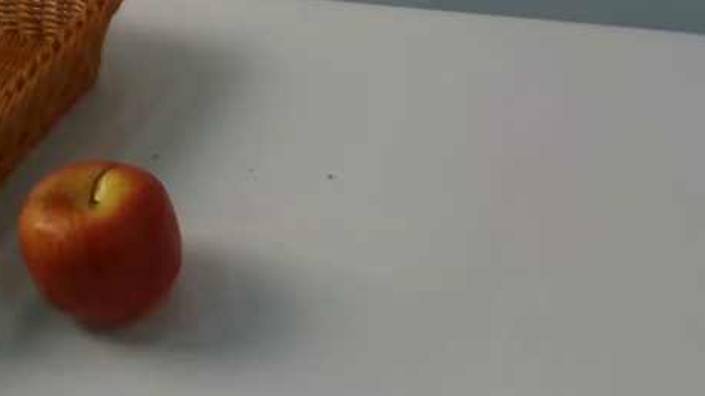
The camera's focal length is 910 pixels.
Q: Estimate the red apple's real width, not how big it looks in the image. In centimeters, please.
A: Looks like 7.6 centimeters.
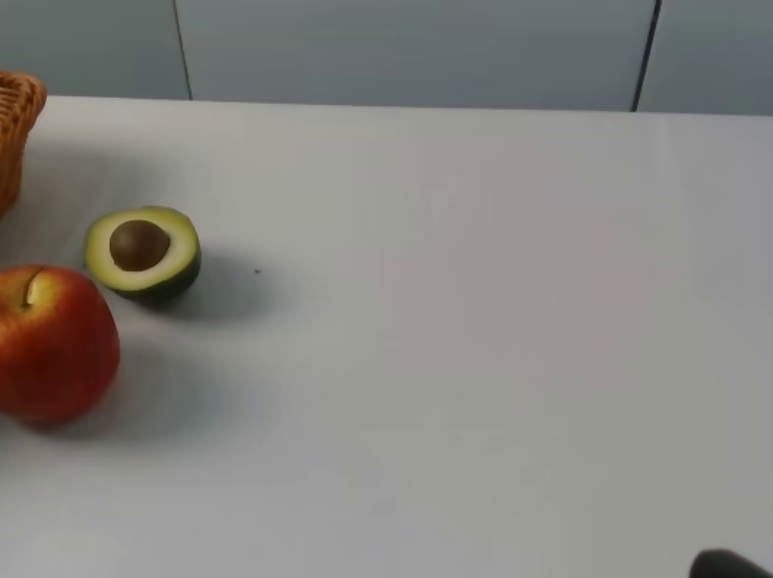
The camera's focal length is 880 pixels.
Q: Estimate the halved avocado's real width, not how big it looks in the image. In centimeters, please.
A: Looks like 7.0 centimeters.
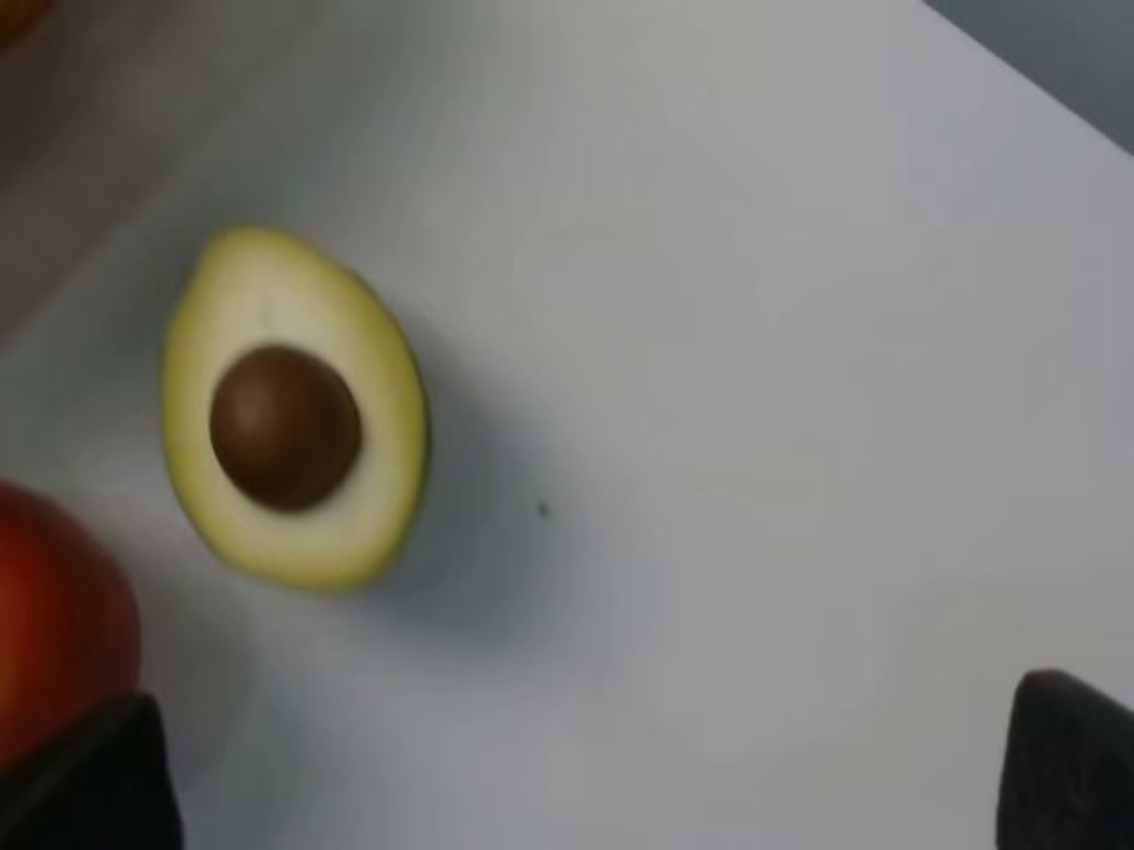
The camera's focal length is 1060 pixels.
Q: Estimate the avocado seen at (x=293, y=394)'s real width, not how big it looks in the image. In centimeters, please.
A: Looks like 6.2 centimeters.
